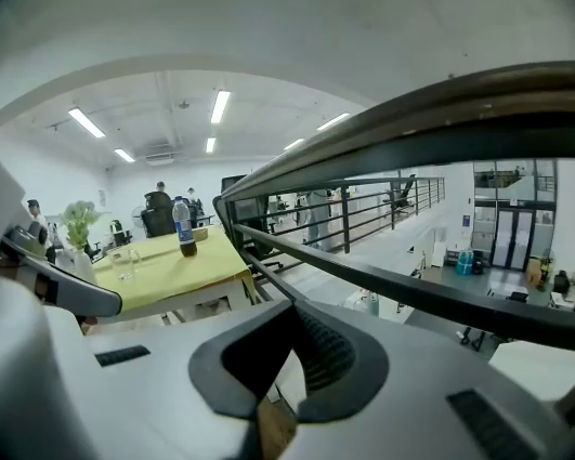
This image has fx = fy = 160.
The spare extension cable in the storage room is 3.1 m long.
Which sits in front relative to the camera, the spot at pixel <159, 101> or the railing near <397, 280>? The railing near <397, 280>.
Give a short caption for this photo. Gripper's view of a two-level office
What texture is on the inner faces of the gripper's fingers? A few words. A fine, bumpy grid texture
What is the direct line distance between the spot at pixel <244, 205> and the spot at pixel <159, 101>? Around 11.7 feet.
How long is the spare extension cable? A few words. 3.1 m
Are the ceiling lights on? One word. Yes
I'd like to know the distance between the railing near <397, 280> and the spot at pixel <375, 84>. About 9.6 feet apart.
